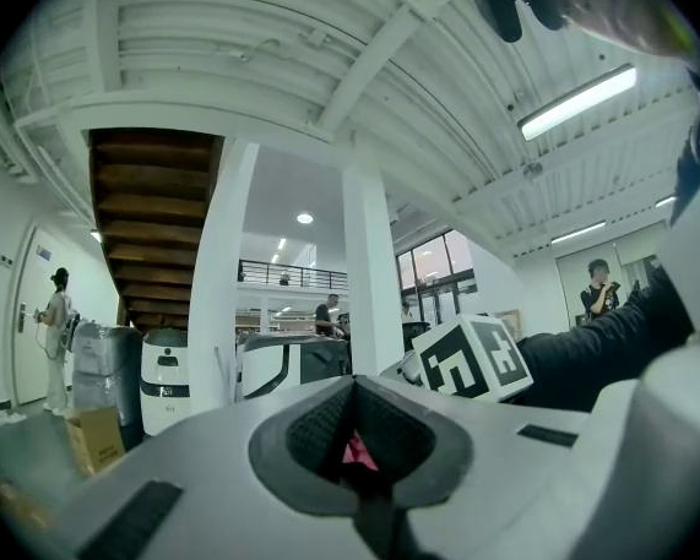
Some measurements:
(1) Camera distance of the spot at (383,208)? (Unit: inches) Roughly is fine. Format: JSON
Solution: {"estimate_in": 48}
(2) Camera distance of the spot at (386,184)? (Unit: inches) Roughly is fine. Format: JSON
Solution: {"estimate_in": 64}
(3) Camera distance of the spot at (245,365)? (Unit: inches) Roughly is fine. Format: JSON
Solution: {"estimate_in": 41}
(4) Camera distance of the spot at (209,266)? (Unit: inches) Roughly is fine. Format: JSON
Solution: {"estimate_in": 32}
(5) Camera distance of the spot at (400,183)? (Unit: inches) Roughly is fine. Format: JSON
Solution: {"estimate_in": 63}
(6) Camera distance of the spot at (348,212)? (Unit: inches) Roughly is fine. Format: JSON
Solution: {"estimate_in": 51}
